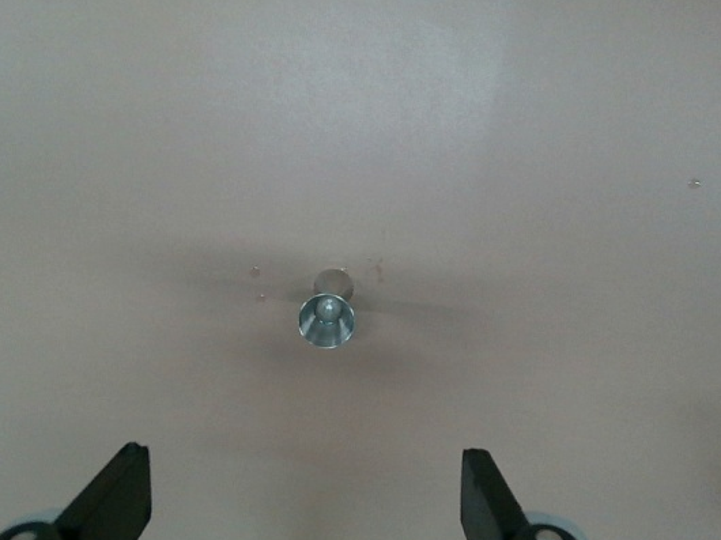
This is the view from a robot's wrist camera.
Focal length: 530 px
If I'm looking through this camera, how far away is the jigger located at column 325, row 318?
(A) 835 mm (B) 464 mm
(B)

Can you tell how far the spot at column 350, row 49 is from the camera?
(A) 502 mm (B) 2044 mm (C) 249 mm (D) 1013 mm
(A)

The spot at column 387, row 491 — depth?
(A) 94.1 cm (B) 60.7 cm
(B)

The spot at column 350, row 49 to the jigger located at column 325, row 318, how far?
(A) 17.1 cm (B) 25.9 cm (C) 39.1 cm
(B)

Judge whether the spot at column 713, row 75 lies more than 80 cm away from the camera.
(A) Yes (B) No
(B)

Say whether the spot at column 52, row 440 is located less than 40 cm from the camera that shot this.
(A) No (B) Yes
(A)

